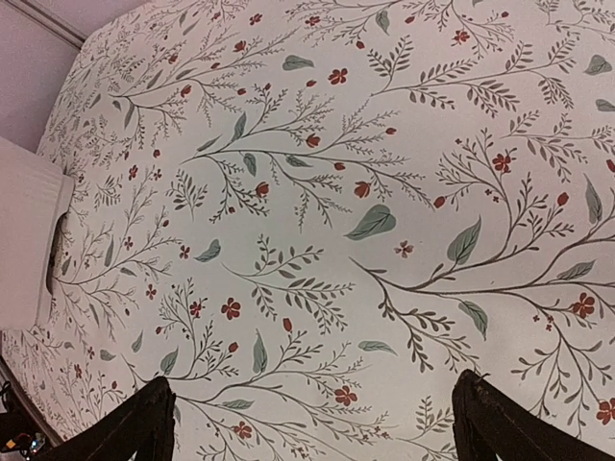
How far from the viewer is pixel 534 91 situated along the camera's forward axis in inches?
7.18

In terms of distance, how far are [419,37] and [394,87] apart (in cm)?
5.6

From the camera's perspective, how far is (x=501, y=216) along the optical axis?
180 mm

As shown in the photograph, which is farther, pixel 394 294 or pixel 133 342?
pixel 133 342

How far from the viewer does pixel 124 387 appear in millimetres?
267

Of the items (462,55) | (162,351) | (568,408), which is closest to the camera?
(568,408)

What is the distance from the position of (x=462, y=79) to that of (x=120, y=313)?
369mm

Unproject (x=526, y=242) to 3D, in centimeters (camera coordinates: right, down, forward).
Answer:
(13.3, 0.8, 17.1)

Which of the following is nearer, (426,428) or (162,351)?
(426,428)

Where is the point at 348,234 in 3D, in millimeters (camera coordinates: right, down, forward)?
(26, 4, 215)

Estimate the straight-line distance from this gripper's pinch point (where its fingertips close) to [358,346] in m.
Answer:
0.11

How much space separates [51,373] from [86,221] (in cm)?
22.8

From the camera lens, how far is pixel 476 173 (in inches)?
7.51

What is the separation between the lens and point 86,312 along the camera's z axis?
310 mm

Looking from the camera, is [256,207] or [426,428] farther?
[256,207]

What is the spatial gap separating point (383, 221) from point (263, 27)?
239mm

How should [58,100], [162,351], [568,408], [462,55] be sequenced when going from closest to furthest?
1. [568,408]
2. [462,55]
3. [162,351]
4. [58,100]

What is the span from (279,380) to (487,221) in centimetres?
17.4

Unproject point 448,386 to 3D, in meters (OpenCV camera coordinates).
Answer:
(0.084, 0.096, 0.171)

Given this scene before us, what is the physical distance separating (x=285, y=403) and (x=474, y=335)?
0.437 ft

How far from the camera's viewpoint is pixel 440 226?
7.62 inches

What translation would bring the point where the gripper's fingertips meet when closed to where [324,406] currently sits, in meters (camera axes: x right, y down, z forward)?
(0.009, 0.066, 0.103)

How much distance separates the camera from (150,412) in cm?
7.6

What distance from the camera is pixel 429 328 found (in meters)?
0.18

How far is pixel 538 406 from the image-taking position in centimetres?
14.5

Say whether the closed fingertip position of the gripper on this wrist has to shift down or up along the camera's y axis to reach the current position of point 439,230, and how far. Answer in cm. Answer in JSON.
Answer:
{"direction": "up", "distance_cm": 5.2}

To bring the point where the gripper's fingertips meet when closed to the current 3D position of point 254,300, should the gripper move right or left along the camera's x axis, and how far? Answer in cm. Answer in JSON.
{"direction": "left", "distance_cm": 4.1}
